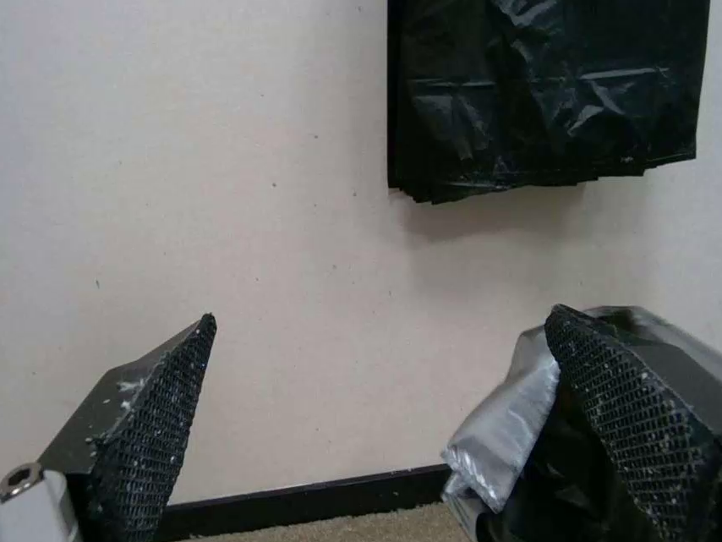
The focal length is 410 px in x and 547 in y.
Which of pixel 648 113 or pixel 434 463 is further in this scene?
pixel 434 463

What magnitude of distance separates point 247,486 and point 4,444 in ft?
1.218

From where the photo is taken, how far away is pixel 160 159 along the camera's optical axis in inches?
20.79

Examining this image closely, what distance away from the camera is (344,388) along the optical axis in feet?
2.057

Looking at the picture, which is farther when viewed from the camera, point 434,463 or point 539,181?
point 434,463

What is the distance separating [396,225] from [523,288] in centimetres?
20.4

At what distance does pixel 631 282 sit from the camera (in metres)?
0.619

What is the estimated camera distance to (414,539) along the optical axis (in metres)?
0.627

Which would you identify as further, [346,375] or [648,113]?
[346,375]

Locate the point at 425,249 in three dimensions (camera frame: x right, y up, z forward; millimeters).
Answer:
(91, 23, 585)

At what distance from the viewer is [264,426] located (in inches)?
24.79

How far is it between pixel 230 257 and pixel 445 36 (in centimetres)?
34.2

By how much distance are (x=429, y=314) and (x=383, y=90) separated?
9.65 inches

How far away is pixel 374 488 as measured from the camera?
26.06 inches

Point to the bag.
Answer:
[509, 428]

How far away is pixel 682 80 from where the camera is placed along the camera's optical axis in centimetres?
47.4

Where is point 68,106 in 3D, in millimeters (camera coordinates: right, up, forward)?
(-366, 154, 505)

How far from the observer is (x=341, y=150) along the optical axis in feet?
1.787
